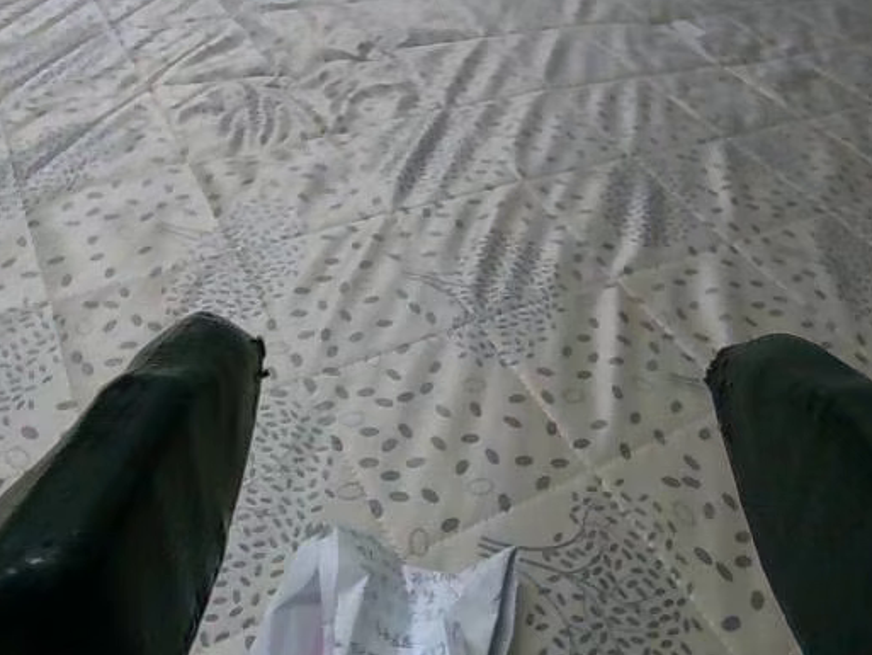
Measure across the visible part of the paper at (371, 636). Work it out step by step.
Real size ≈ 8.4 cm
Endpoints: (262, 622), (505, 654)
Size in the image = √((505 - 262)² + (654 - 622)²) = 245 px
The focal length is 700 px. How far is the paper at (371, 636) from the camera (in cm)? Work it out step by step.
Distance from the camera = focal length · real size / size in the image = 700 · 8.4 / 245 = 24.0 cm
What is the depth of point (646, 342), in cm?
36.8
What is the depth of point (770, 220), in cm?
45.7
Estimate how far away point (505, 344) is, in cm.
35.6
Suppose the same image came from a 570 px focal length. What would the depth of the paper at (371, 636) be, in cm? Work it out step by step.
Distance from the camera = focal length · real size / size in the image = 570 · 8.4 / 245 = 19.5 cm
